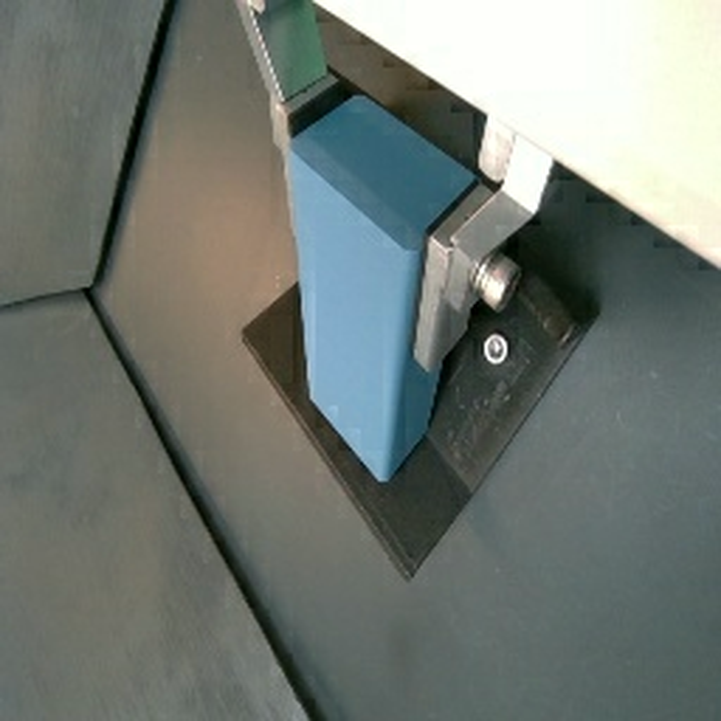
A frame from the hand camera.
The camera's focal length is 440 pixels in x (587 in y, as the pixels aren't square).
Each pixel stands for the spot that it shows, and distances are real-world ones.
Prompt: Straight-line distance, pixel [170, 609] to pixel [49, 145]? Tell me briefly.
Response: About 10.1 inches, straight-line.

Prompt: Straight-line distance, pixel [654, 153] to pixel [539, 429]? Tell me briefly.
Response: About 5.2 inches, straight-line.

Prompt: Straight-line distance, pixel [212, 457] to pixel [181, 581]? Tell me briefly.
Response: About 2.4 inches, straight-line.

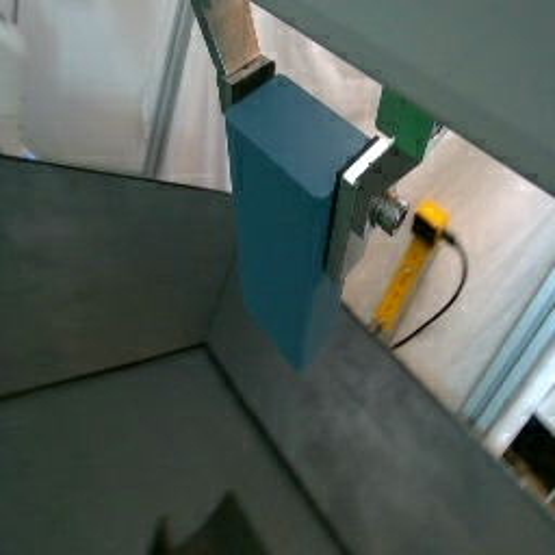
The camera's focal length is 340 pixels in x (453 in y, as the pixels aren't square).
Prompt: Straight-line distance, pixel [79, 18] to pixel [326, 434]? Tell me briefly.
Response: About 35.6 inches, straight-line.

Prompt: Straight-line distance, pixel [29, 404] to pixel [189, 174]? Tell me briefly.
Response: About 25.9 inches, straight-line.

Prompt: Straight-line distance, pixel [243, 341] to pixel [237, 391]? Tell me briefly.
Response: About 2.5 inches, straight-line.

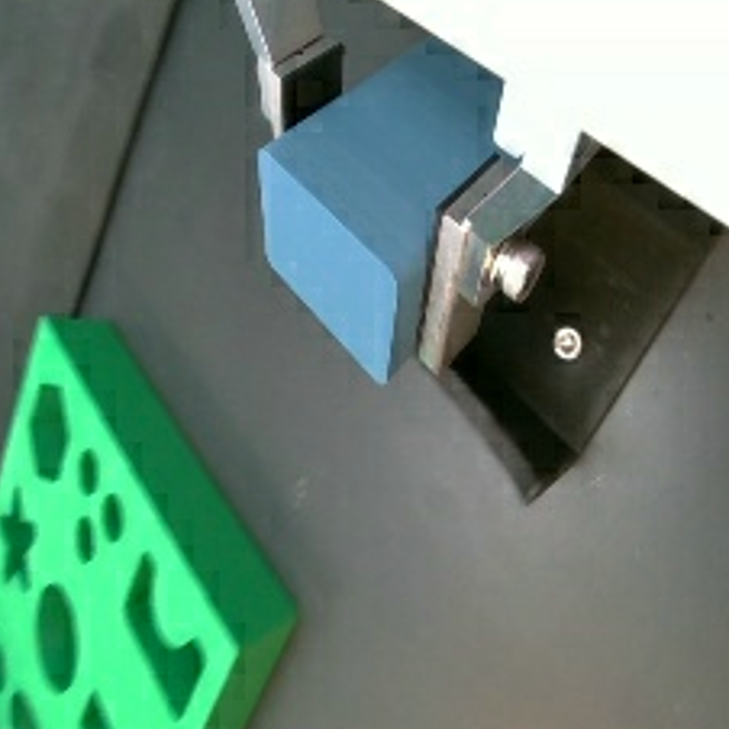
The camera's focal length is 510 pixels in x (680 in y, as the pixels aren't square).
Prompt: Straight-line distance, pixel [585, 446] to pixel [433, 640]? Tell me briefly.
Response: About 3.9 inches, straight-line.

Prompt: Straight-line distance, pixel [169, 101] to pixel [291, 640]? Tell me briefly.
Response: About 11.0 inches, straight-line.

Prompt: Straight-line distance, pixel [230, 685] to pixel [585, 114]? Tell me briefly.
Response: About 9.9 inches, straight-line.

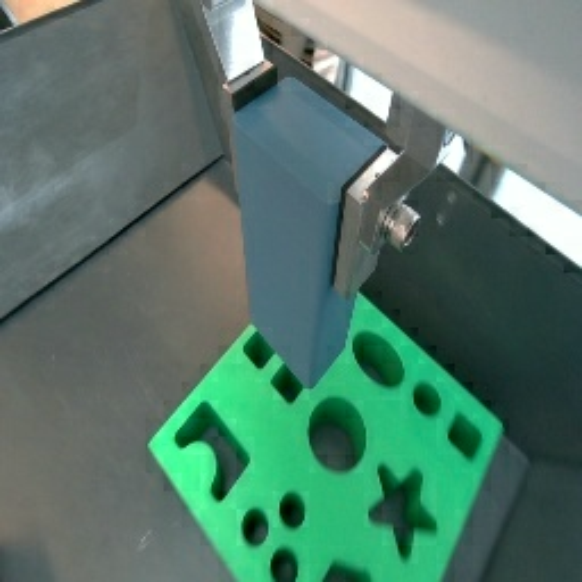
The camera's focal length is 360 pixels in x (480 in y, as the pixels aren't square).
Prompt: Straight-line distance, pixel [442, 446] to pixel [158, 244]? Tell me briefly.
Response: About 14.9 inches, straight-line.

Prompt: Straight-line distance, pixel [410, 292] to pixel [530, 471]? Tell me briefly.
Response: About 7.0 inches, straight-line.

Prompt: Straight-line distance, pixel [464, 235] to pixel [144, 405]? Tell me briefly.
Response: About 13.9 inches, straight-line.

